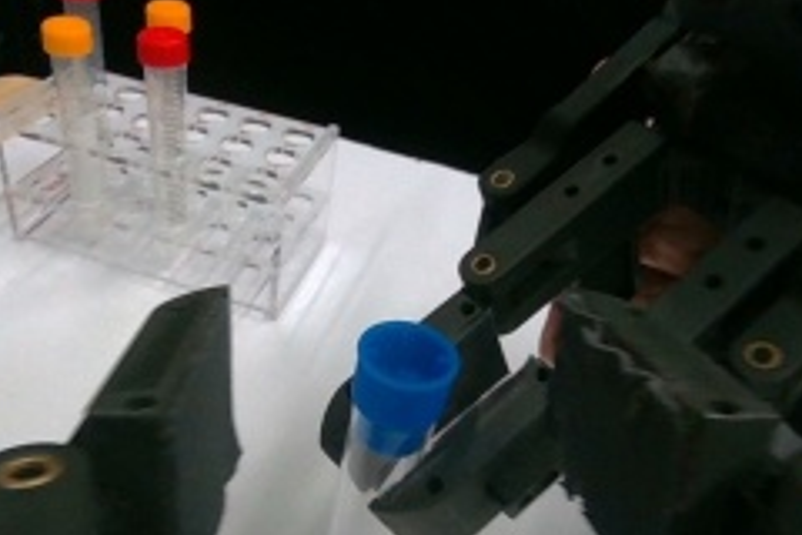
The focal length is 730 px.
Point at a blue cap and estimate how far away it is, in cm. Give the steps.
Location: (409, 359)
Edges: (394, 451), (414, 322)
Apparent size = √((414 - 394)² + (451 - 322)²) = 131 px
True size ≈ 2.2 cm
Depth = focal length × true size / apparent size = 730 × 2.2 / 131 = 12.3 cm
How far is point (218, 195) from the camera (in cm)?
34.0
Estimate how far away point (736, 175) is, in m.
0.142
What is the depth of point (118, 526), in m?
0.080
